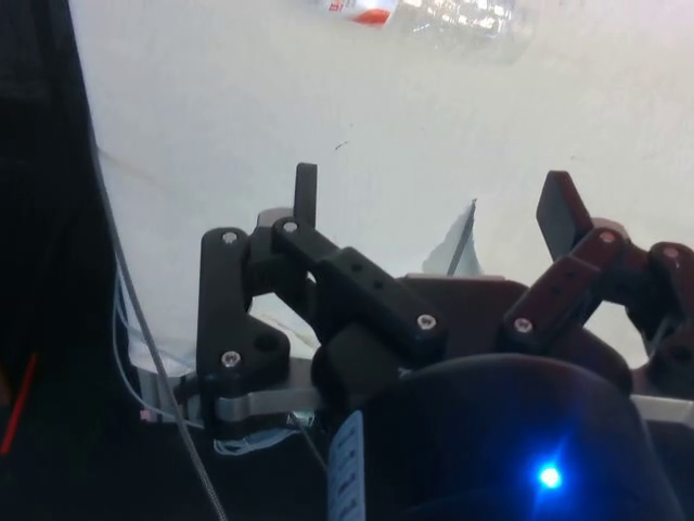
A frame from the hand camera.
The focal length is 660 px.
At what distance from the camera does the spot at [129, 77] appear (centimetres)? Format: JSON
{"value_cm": 57.4}

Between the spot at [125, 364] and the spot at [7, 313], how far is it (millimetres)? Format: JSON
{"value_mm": 251}

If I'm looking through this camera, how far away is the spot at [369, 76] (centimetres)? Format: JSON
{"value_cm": 57.6}

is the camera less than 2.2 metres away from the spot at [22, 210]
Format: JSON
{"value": true}

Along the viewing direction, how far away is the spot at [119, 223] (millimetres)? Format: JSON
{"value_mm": 703}

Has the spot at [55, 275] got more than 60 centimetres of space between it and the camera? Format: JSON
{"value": true}

